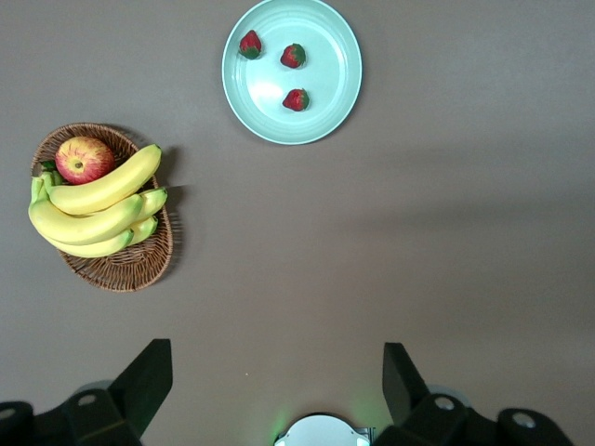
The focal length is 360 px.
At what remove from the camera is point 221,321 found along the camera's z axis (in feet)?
2.153

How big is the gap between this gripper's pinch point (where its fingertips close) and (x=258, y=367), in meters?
0.558

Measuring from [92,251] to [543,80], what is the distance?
706mm

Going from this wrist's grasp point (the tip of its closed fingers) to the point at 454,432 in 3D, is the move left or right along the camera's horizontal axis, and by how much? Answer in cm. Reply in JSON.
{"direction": "right", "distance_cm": 5.0}

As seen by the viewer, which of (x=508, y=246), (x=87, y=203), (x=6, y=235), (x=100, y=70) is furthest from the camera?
(x=6, y=235)

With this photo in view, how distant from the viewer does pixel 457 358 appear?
651mm

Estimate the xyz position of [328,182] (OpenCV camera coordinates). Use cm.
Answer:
(4.5, -7.1, 57.3)

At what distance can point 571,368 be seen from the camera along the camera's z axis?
0.644m

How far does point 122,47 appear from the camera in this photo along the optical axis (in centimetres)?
53.2

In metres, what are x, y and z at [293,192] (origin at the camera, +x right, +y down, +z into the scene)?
(-0.011, -0.055, 0.581)

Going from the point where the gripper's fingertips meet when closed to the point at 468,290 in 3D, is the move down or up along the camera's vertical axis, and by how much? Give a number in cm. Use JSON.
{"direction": "down", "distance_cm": 4.6}

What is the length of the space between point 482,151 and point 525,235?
159 mm

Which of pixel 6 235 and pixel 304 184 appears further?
pixel 6 235

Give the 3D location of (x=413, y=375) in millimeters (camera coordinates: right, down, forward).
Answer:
(38, 50, 121)

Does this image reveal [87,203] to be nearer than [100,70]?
Yes

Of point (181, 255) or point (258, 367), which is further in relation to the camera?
point (258, 367)

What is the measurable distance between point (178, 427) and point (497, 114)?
0.818 meters

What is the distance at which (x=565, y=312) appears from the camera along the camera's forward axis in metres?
0.615

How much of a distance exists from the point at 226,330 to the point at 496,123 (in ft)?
1.856

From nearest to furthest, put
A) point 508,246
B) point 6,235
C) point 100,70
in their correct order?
point 100,70 < point 508,246 < point 6,235

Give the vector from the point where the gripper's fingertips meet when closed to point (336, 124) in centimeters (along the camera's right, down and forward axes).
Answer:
(6.3, -21.3, 36.4)

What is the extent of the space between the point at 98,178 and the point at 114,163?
0.042 m

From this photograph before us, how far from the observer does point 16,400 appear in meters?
0.733

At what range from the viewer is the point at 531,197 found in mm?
564

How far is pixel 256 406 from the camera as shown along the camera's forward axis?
706mm

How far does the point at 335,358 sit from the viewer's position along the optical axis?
66.4 centimetres

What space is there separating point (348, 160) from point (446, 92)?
0.173 metres
